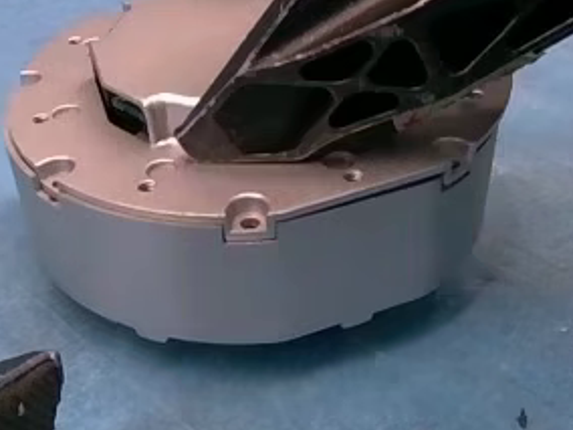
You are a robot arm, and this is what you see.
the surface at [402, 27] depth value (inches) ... 4.2
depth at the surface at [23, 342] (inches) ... 5.6
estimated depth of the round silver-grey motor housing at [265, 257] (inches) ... 4.8
